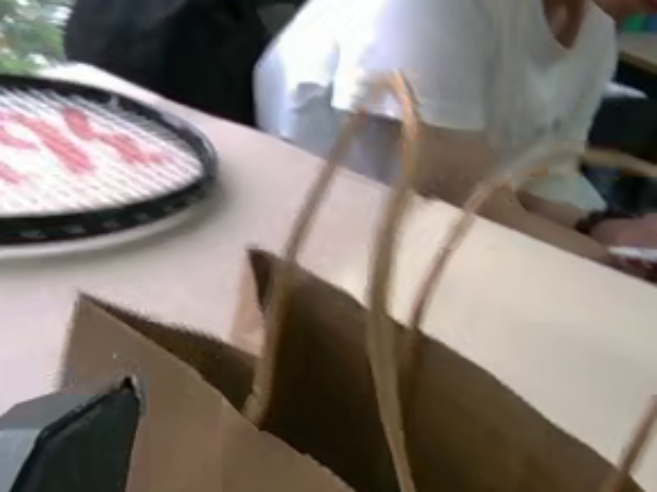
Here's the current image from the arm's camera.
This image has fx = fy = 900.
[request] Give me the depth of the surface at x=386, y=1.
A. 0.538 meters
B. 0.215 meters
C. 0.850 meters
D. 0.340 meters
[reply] C
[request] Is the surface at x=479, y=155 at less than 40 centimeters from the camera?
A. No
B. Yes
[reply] A
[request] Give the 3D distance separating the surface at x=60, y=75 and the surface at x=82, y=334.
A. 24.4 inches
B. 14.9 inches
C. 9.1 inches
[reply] A
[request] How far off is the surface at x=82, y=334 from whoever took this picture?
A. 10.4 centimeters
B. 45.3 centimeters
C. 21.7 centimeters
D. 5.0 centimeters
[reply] C
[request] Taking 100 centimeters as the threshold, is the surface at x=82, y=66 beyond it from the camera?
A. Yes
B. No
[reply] B
